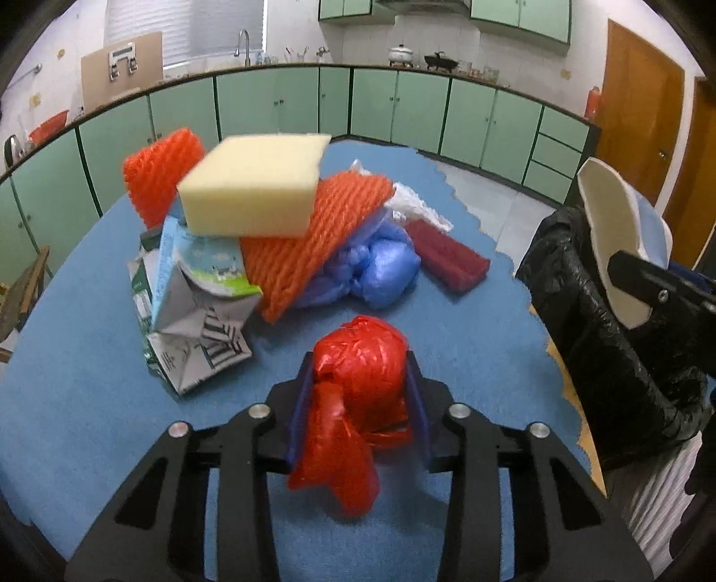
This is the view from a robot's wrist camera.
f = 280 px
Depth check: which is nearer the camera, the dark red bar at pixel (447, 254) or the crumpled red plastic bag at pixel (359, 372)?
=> The crumpled red plastic bag.
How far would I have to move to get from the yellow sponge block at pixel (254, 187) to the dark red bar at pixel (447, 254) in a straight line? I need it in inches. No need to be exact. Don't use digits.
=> Six inches.
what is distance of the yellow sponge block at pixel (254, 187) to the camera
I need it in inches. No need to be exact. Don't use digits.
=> Five inches.
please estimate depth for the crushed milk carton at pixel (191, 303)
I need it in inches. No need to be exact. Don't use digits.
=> Four inches.
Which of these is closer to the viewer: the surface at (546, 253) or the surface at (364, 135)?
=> The surface at (546, 253).
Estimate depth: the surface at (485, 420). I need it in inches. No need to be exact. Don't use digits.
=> Three inches.
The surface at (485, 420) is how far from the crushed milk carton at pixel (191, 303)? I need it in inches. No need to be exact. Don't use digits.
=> Five inches.
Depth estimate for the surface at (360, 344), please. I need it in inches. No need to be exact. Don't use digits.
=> Four inches.
